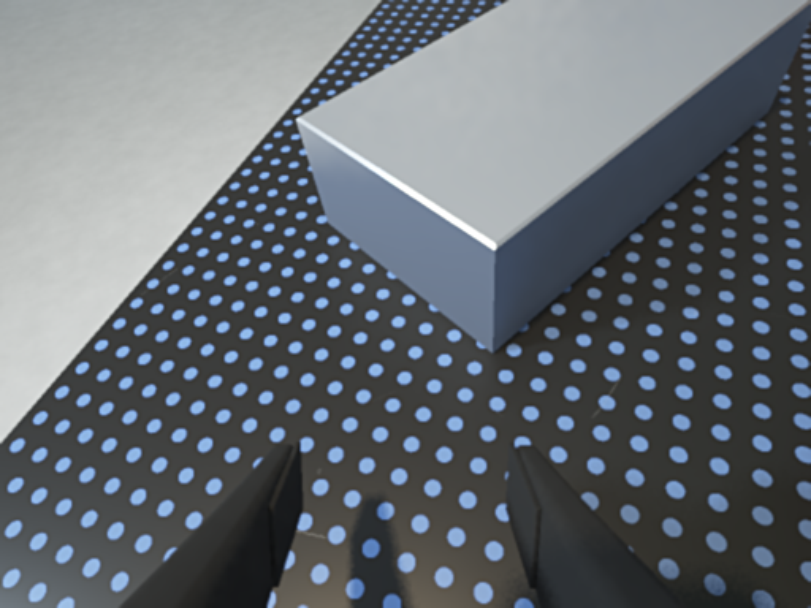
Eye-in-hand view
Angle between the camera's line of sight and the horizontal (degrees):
51
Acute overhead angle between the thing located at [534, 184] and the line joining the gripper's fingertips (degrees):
42
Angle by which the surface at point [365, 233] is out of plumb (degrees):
0
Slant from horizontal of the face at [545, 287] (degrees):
90
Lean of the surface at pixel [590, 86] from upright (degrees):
90
